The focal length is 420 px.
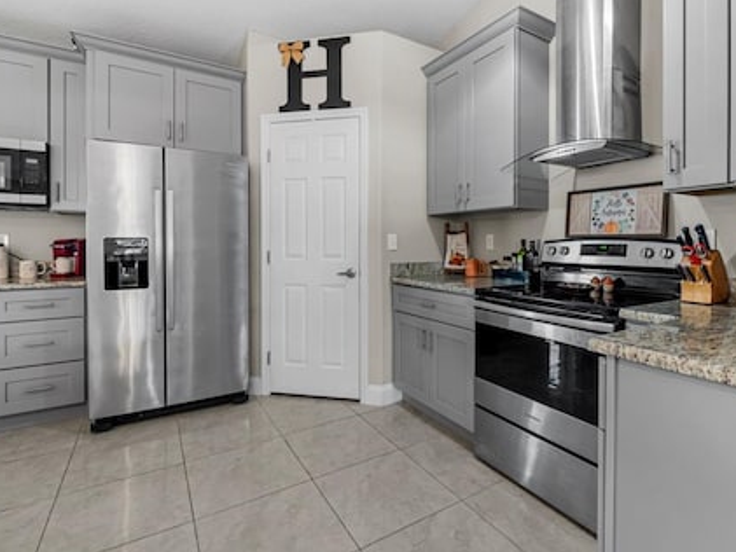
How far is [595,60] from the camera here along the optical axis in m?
1.89

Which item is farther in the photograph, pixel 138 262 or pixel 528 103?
pixel 138 262

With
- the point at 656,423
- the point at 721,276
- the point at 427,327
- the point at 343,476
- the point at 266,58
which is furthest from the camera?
the point at 266,58

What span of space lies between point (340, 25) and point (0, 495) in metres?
3.65

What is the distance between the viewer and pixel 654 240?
1.95 meters

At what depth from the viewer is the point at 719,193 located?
168cm

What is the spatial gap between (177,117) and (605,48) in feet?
9.59

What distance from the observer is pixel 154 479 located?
225cm

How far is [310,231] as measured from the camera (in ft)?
10.6

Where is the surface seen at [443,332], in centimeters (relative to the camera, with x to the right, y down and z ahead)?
(48, 34, 258)

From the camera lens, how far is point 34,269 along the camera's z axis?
10.4 feet

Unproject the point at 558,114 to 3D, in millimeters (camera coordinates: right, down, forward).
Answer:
(1006, -851, 2062)

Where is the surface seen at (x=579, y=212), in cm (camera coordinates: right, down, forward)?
(126, -38, 235)

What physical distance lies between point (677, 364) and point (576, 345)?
2.71 ft

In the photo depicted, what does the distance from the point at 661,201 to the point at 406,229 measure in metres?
1.70

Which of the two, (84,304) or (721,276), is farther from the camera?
(84,304)

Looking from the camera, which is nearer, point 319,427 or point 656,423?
point 656,423

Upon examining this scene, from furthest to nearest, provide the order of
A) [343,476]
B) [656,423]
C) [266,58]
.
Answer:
[266,58], [343,476], [656,423]

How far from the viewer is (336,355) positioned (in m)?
3.21

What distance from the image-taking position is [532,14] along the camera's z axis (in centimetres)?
234

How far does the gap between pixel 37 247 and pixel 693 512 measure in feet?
13.9

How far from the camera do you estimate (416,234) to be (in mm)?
3250

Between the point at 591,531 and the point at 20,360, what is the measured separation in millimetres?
3409
